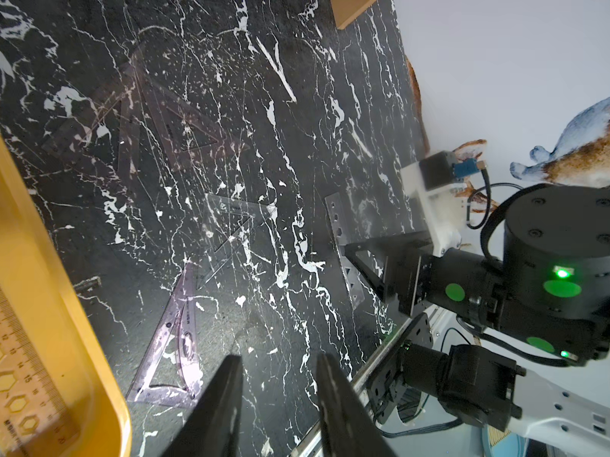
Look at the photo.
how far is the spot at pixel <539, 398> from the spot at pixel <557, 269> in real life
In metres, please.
0.249 metres
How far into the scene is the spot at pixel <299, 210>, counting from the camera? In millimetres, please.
324 millimetres
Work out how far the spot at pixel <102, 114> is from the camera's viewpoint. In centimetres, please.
18.9 centimetres
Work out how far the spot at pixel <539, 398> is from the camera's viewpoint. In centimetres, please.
33.7 centimetres
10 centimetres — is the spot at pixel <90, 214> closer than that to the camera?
nope
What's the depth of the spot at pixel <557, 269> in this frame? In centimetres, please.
18.7 centimetres
